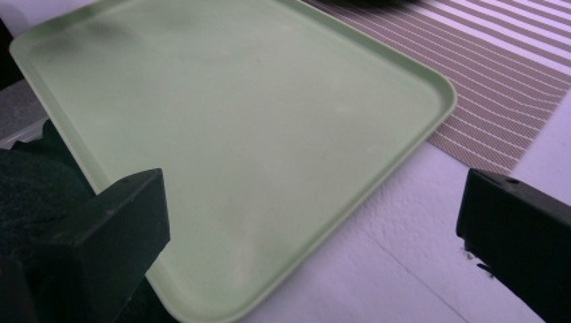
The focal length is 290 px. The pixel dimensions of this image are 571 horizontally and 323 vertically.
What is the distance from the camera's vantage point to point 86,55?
30.2cm

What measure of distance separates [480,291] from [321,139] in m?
0.140

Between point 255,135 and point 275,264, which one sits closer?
point 275,264

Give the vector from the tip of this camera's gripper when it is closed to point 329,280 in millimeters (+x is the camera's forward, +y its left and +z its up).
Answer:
(62, -18, -63)

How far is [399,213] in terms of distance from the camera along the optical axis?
7.70 inches

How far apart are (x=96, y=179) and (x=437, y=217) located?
0.785 feet

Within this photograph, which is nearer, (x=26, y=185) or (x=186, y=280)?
(x=186, y=280)

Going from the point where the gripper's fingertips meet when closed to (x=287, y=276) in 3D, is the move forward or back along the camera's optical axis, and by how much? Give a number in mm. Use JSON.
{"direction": "forward", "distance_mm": 64}

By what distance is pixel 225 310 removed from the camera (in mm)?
165

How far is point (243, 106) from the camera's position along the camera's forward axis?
0.826ft

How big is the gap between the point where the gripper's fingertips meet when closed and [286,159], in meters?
0.108

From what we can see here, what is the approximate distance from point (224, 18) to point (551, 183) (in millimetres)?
335

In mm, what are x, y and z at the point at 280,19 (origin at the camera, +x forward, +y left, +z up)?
(321, 4, 158)

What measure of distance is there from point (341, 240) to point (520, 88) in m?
0.215

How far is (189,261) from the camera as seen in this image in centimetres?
18.2

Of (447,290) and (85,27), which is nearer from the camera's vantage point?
(447,290)

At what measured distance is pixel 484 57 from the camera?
278 millimetres

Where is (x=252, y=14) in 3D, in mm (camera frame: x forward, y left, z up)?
(330, 36, 168)

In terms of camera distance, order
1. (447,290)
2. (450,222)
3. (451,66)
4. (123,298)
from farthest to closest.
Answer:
(451,66) → (450,222) → (447,290) → (123,298)

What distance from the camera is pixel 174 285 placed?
0.173 meters

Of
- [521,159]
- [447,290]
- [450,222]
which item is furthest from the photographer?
[521,159]

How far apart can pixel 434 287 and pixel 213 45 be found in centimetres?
28.6

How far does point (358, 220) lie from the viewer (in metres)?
0.194

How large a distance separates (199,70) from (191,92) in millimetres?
29

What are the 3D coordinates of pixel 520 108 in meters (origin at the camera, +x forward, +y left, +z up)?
(0.241, -0.196, 0.045)

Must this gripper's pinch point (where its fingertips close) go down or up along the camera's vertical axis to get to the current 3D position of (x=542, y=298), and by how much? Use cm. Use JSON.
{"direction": "down", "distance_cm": 2.3}

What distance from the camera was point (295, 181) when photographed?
0.687 feet
